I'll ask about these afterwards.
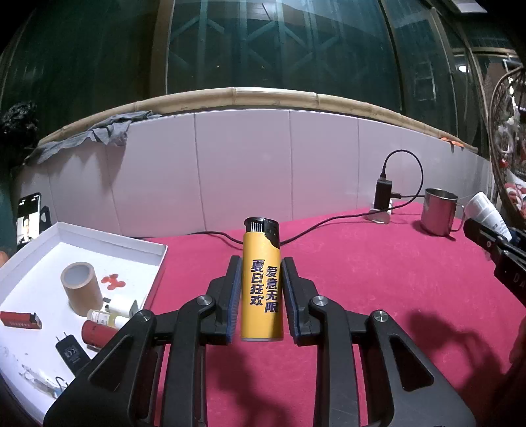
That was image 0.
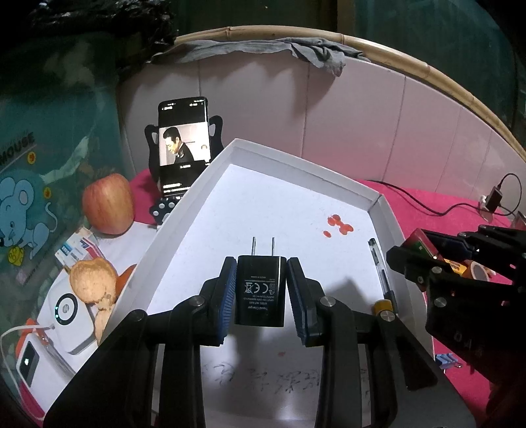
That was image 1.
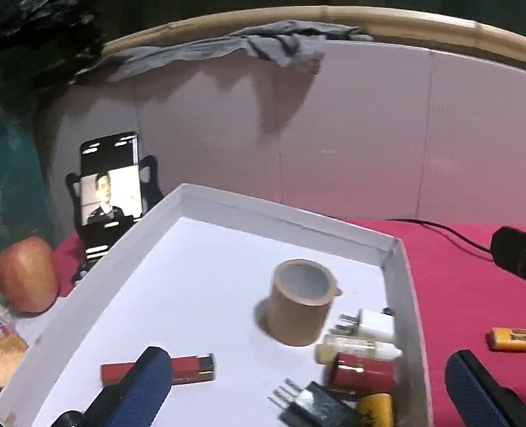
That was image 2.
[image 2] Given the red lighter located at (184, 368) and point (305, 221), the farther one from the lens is point (305, 221).
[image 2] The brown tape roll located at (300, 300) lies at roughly 22 cm from the camera.
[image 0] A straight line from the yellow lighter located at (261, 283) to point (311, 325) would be 4 cm long.
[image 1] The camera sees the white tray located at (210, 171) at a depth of 22 cm.
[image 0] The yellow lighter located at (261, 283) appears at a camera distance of 11 cm.
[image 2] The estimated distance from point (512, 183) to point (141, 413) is 54 cm.
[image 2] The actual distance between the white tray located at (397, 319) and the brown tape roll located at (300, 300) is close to 10 cm.
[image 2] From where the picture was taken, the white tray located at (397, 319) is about 26 cm away.
